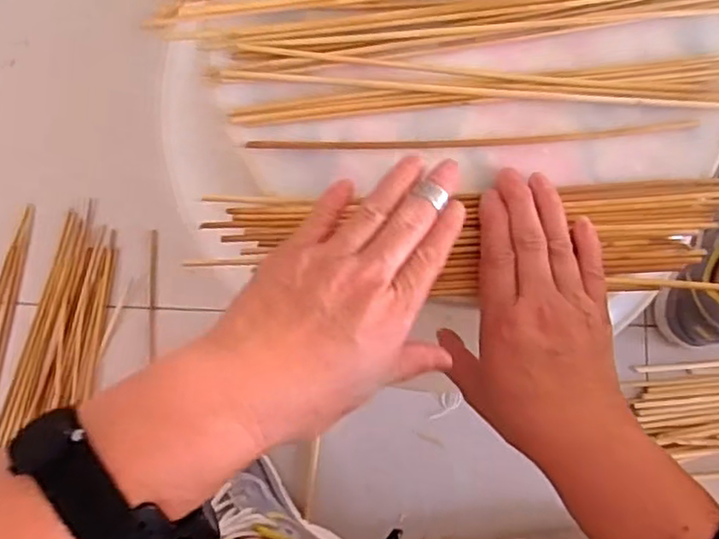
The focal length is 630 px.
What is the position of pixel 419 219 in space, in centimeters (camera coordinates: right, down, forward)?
(3.1, -2.6, 32.0)

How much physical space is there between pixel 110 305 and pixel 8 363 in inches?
4.61

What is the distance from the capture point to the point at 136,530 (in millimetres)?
249

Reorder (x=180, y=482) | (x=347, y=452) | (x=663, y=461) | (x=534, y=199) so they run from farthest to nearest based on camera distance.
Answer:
(x=347, y=452) → (x=534, y=199) → (x=663, y=461) → (x=180, y=482)

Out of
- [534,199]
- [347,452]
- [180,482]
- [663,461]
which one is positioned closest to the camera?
[180,482]

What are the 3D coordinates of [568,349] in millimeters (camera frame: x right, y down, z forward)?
(115, 44, 340)

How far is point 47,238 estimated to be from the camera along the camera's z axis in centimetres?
69.0

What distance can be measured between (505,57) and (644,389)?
0.45 metres

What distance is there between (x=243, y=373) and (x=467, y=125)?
205 mm

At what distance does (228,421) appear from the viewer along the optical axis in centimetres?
26.4

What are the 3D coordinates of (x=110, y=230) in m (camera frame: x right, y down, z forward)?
(-0.265, -0.043, 0.689)

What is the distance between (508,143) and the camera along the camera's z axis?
37.9 centimetres

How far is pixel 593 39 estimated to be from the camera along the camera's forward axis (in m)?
0.38

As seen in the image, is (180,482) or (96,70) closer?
(180,482)

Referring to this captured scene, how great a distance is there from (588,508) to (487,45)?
0.27 m

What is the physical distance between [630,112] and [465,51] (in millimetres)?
111

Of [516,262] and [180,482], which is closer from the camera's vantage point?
[180,482]

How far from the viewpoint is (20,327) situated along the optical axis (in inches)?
26.83

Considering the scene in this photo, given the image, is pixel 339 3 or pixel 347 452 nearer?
pixel 339 3

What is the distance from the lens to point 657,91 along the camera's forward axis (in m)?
0.38

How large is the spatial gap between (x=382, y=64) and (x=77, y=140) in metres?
0.45

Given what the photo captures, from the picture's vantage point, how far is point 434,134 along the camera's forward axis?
378mm

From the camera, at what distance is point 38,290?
2.258 feet
